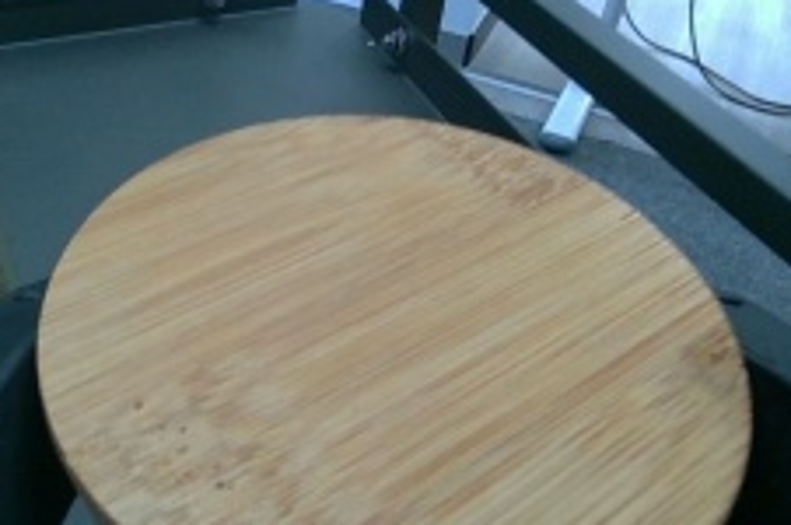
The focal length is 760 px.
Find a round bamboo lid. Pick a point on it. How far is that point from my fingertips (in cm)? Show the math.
Where the fingertips would meet: at (355, 319), depth ≈ 11.2 cm
Round bamboo lid: at (397, 400), depth ≈ 6.9 cm
Ahead = object depth − fingertip depth = 6.9 − 11.2 = -4.3 cm
Right of the fingertips ≈ 0.0 cm
Down from the fingertips ≈ 0.5 cm
Total distance = √(ahead² + right² + down²) = √((-4.3)² + 0.0² + 0.5²) = 4.3 cm
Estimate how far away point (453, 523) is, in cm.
6.1
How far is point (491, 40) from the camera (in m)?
1.770
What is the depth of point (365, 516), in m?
0.061
